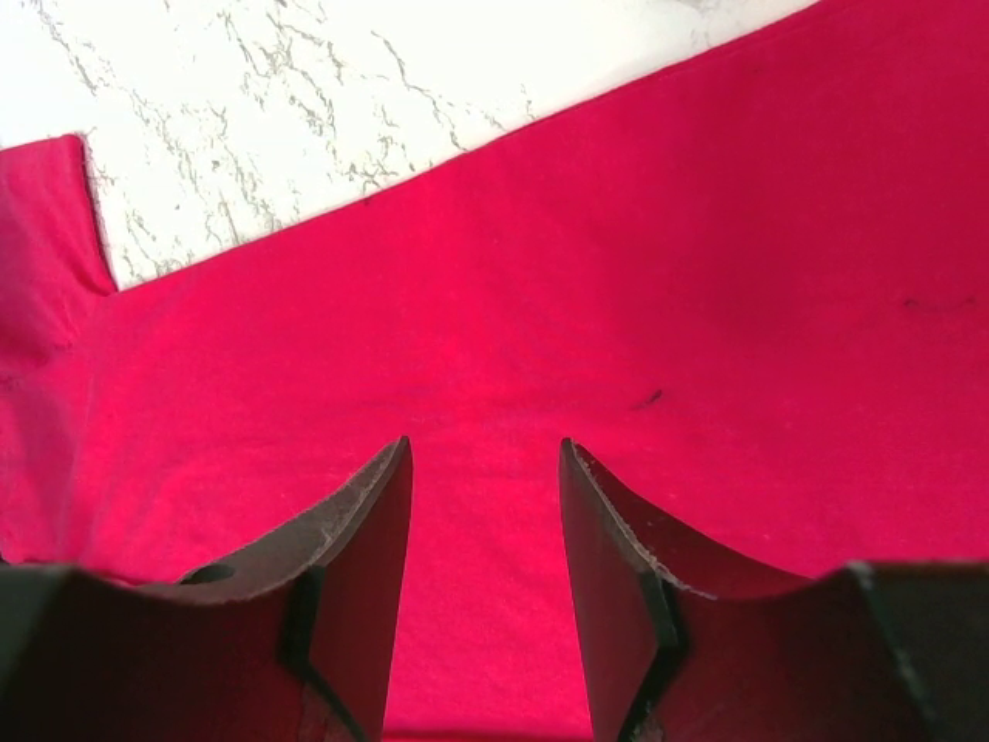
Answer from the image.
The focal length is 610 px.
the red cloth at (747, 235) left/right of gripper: Right
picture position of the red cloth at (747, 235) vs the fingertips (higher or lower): Higher
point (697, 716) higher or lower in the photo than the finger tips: Lower
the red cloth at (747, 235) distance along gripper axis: 6.9 cm
